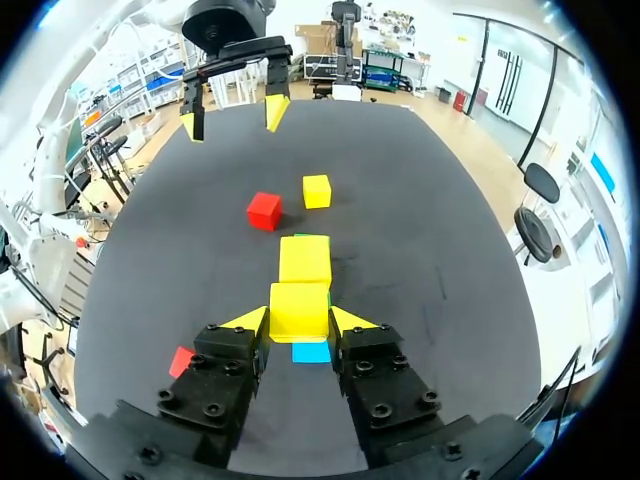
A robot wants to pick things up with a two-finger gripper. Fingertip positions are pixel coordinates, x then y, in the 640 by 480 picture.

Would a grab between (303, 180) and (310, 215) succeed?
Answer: Yes

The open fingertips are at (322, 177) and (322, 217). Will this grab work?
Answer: Yes

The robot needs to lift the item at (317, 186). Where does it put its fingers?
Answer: [[295, 197], [336, 194]]

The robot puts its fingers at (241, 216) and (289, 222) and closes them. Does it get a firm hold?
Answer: Yes

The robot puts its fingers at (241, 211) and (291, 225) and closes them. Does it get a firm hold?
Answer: Yes

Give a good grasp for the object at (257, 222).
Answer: [[244, 211], [289, 219]]

